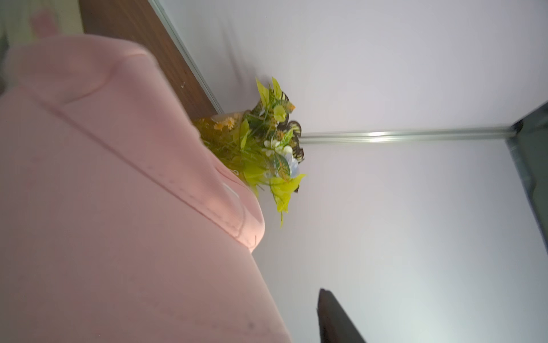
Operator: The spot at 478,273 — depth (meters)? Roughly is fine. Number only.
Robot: 0.49
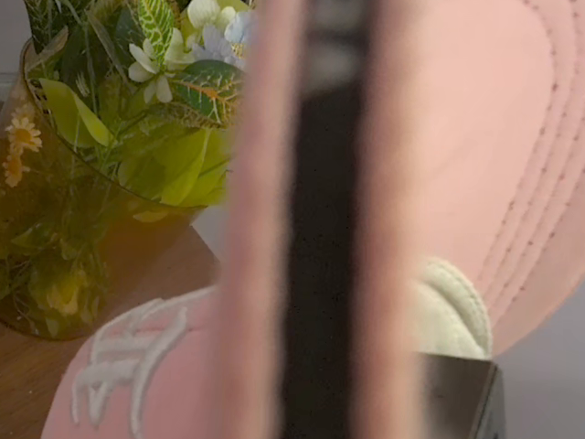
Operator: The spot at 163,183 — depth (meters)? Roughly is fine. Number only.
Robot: 0.41
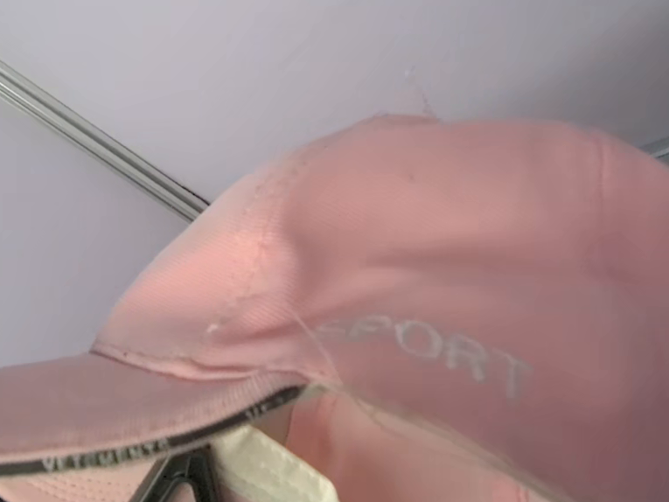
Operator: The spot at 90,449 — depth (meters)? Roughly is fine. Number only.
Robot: 0.16
